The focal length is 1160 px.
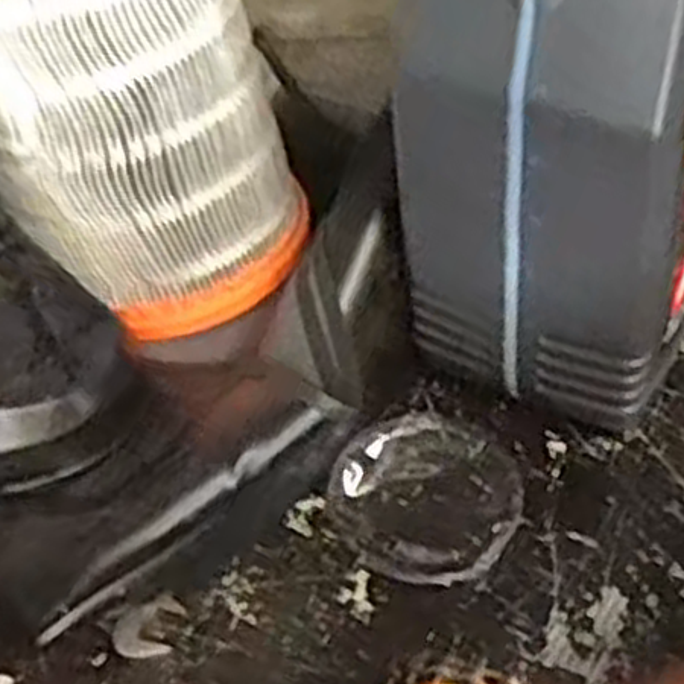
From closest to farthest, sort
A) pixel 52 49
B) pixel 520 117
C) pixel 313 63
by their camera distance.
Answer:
pixel 520 117
pixel 52 49
pixel 313 63

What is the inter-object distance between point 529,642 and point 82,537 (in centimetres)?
20.8

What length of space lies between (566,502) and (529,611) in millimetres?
65

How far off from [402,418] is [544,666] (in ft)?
0.516

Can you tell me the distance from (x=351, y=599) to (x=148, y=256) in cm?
20.8

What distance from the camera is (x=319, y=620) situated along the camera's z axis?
1.829 feet

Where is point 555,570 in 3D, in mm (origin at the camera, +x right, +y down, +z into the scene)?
(104, 112, 558)

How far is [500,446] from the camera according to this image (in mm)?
611

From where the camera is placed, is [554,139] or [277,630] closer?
[554,139]

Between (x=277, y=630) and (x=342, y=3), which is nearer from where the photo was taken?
(x=277, y=630)

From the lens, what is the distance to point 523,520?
57.9cm

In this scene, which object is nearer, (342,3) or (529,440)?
(529,440)

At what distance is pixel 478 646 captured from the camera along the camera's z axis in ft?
1.768

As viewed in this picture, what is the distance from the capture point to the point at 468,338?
0.607 meters

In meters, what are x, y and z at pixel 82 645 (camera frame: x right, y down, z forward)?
(-0.120, 0.142, 0.561)

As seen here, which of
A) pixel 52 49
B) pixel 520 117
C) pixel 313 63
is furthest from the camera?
pixel 313 63

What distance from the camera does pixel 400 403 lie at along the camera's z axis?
2.066 feet

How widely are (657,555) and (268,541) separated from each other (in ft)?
0.636

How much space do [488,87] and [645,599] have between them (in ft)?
0.825

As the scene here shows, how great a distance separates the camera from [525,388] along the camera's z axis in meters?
0.613

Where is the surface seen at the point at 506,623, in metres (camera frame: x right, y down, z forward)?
(0.078, 0.134, 0.544)

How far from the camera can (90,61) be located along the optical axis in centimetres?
55.0

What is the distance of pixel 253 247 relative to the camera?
646 millimetres
